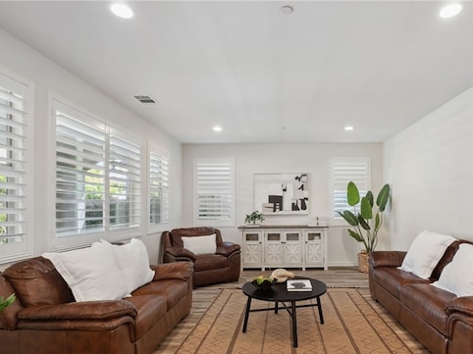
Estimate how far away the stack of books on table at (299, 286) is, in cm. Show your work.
Edges: (286, 285), (312, 285)
Physical span ≈ 27.2 cm
Span in the image = 312 − 286 = 26 px
Focal length ≈ 300 px
Depth = focal length × physical span ÷ span in the image = 300 × 27.2 ÷ 26 = 313.8 cm
